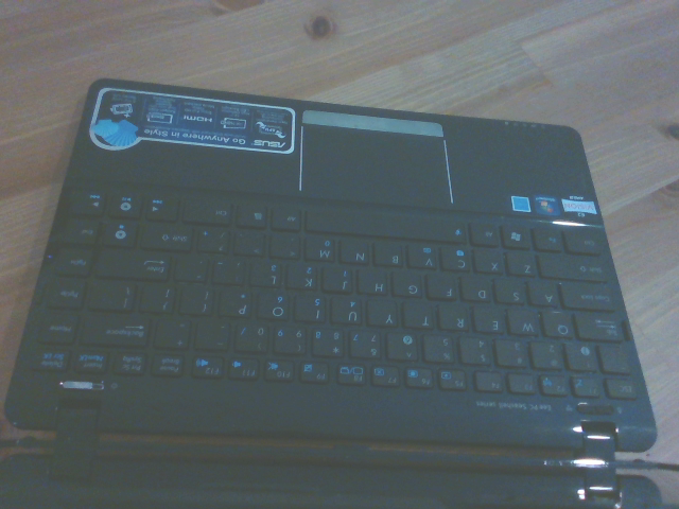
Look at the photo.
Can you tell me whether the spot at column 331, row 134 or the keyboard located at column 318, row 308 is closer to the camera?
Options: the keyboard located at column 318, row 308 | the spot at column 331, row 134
the keyboard located at column 318, row 308
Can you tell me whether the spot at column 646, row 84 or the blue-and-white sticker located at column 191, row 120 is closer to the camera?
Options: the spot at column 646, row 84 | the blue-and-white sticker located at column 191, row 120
the blue-and-white sticker located at column 191, row 120
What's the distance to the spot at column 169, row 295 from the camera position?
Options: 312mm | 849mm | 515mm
312mm
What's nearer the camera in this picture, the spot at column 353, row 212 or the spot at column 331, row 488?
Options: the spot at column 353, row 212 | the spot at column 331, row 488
the spot at column 331, row 488
